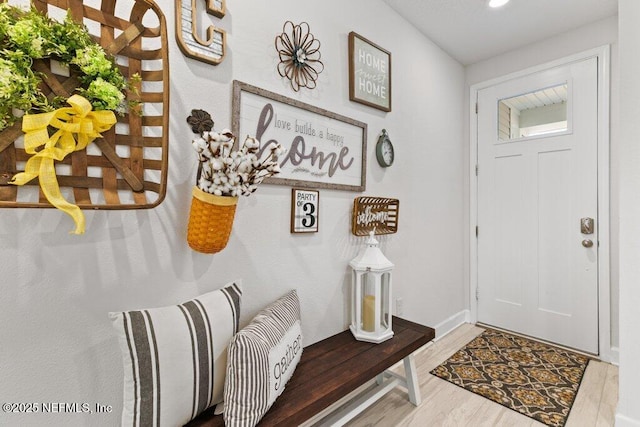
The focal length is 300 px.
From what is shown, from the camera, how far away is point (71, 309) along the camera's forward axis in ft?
3.18

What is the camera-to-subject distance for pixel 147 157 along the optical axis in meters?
1.10

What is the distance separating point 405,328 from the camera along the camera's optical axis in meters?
1.84

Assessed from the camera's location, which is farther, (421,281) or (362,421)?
(421,281)

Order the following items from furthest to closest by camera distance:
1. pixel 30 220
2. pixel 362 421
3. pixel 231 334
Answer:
pixel 362 421 → pixel 231 334 → pixel 30 220

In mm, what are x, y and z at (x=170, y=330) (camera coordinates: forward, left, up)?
(981, 485, -379)

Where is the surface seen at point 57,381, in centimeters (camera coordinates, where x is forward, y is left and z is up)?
(95, 82, -53)

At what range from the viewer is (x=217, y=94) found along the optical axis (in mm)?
1296

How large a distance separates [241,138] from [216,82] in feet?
0.82

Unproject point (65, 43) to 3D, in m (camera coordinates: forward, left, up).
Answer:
(0.83, 0.70, 0.47)

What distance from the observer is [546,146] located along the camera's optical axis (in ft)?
8.66

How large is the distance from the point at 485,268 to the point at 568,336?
81cm

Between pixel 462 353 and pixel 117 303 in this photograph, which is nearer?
pixel 117 303

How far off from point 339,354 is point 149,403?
2.99ft

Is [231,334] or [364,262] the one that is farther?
[364,262]

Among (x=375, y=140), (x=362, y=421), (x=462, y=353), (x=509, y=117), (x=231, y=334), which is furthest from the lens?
(x=509, y=117)

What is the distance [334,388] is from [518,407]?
1.31 meters

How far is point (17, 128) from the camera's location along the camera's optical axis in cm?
82

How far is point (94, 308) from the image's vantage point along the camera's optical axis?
3.32ft

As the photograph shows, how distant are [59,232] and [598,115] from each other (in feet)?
11.3

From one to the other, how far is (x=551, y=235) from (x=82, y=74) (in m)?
3.29

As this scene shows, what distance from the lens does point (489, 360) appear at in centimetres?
234

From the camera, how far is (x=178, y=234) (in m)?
1.20
